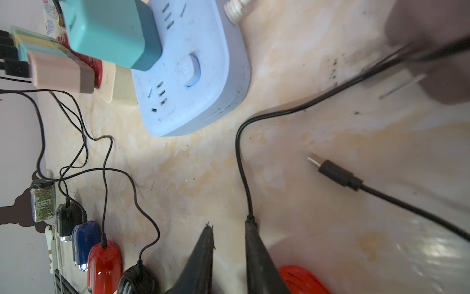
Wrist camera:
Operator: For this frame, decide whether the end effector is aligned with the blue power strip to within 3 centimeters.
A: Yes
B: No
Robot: B
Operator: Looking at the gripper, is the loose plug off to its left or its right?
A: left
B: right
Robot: B
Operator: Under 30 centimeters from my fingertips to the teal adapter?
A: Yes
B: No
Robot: A
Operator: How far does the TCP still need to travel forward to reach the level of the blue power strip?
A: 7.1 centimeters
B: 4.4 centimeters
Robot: B
